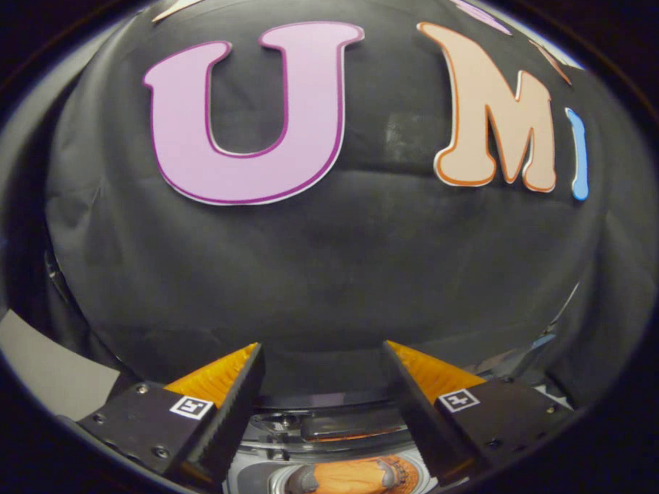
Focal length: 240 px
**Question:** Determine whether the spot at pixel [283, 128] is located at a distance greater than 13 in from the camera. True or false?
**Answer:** False.

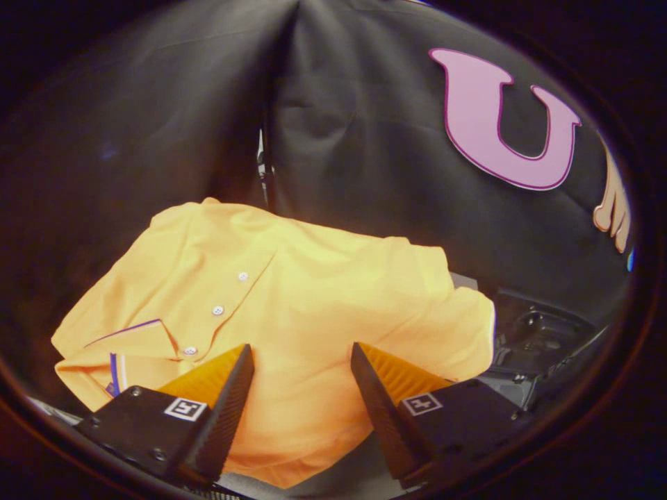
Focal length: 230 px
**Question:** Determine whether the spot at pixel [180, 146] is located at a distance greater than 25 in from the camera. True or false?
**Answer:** False.

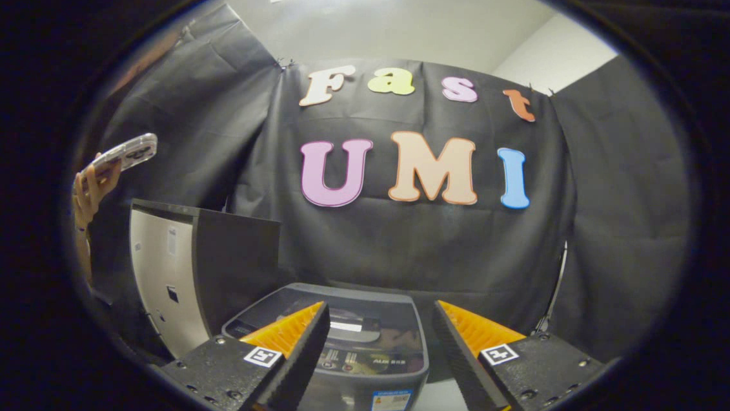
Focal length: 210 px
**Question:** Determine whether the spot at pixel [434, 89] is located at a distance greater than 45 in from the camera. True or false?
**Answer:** False.

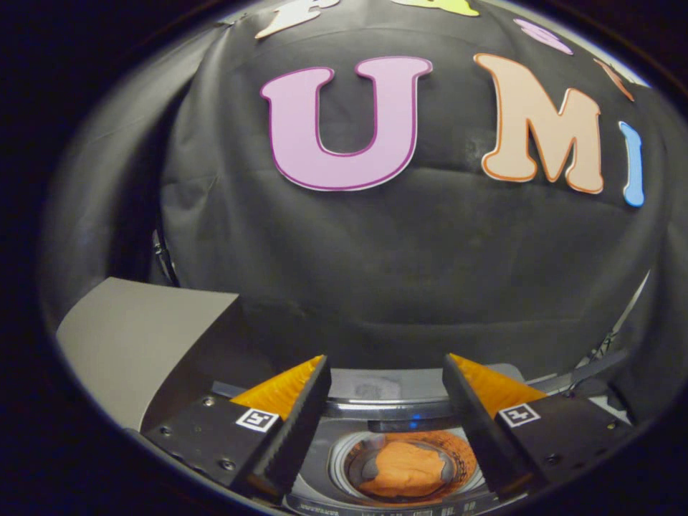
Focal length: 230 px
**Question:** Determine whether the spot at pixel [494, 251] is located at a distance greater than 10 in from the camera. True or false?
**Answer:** True.

